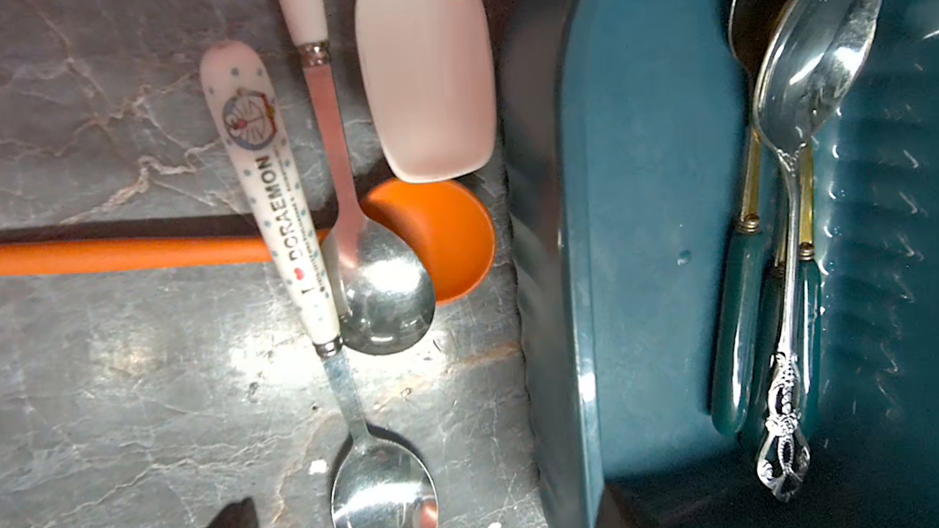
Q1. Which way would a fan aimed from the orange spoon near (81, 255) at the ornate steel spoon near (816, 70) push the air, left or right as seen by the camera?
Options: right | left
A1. right

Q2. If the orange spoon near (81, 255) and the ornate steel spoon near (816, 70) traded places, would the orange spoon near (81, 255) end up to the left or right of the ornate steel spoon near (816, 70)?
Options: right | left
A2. right

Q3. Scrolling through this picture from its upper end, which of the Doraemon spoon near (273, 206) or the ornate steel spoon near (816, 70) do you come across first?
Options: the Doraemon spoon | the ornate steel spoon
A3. the ornate steel spoon

